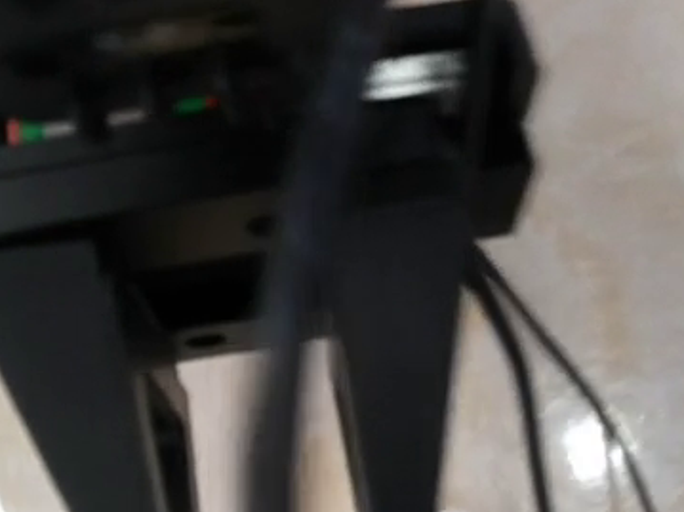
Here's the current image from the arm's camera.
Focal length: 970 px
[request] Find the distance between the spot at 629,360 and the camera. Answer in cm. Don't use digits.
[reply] Thirty-three centimetres
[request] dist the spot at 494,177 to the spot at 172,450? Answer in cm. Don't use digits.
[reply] Seven centimetres
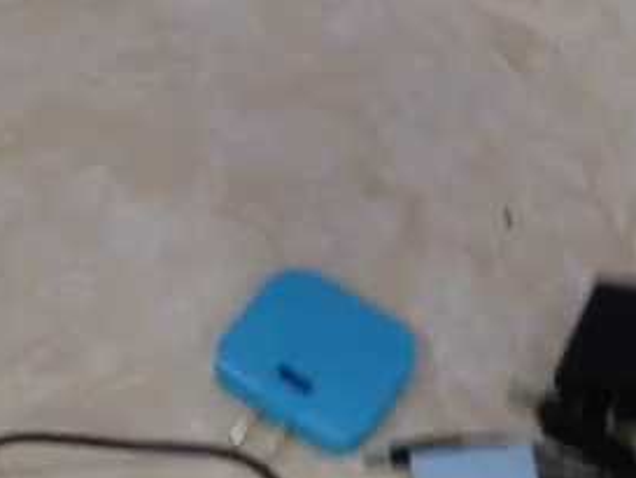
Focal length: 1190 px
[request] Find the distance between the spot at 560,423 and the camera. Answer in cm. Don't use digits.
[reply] Forty-one centimetres
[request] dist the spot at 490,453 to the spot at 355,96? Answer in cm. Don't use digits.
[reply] Nineteen centimetres
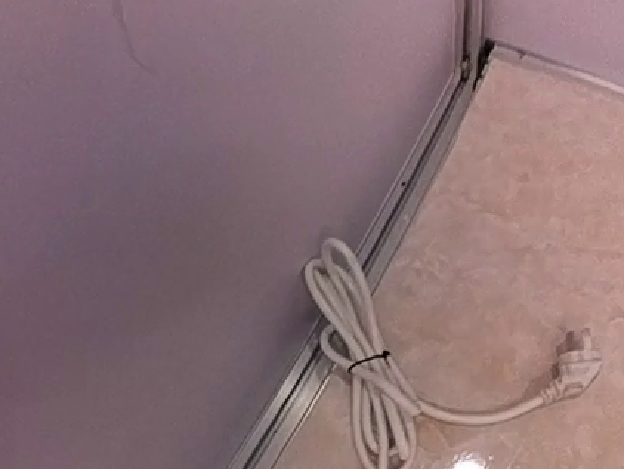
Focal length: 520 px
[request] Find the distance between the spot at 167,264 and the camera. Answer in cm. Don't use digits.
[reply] Twenty-four centimetres
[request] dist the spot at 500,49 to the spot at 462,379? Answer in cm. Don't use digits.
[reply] Forty-one centimetres
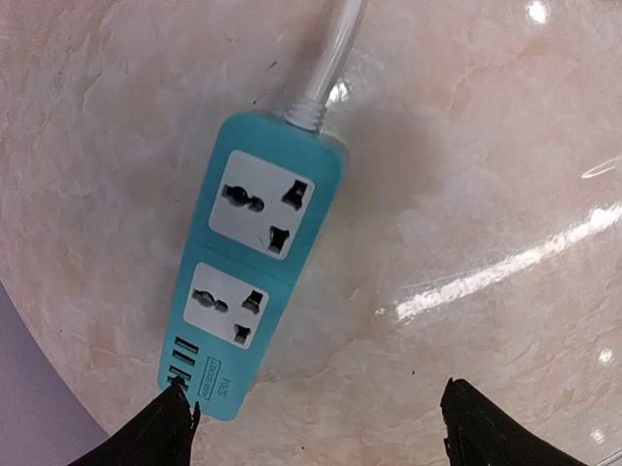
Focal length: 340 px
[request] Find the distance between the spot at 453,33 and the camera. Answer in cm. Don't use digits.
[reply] Twelve centimetres
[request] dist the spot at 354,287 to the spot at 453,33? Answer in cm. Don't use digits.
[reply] Thirteen centimetres
